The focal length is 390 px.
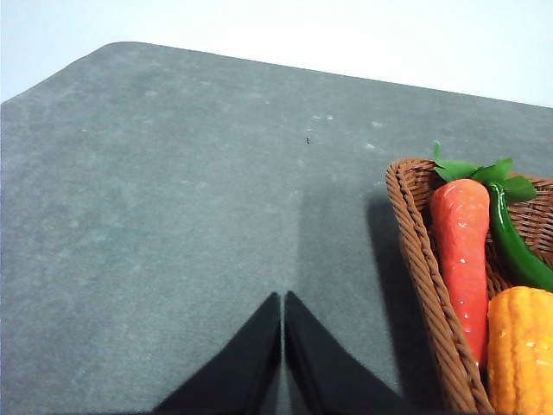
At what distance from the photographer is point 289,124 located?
0.51m

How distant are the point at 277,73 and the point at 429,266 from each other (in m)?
0.53

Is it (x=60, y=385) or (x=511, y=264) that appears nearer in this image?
(x=60, y=385)

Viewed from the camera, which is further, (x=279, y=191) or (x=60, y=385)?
(x=279, y=191)

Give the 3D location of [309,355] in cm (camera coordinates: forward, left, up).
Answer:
(8.6, -0.5, -3.3)

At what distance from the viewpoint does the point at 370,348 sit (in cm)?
25.0

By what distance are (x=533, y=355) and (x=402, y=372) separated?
0.07 metres

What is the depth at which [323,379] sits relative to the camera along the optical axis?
7.7 centimetres

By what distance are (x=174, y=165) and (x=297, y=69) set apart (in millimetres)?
402

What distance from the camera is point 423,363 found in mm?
247

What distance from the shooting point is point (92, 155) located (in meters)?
0.38

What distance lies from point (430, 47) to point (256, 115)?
14.23 inches

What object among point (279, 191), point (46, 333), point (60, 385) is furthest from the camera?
point (279, 191)

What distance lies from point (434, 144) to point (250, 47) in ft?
1.21

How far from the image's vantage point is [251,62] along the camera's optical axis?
27.62 inches

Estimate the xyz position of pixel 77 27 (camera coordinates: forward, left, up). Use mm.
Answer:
(685, 365, 313)

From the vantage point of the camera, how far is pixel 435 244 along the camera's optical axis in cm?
28.8

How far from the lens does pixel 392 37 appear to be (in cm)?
67.0

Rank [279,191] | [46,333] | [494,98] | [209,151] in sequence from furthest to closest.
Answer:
1. [494,98]
2. [209,151]
3. [279,191]
4. [46,333]

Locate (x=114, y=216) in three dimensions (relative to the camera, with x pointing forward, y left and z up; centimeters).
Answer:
(31.6, 13.9, -0.8)

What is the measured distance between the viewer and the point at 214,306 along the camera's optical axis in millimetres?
259

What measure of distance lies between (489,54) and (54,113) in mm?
669

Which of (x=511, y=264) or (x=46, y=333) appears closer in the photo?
(x=46, y=333)
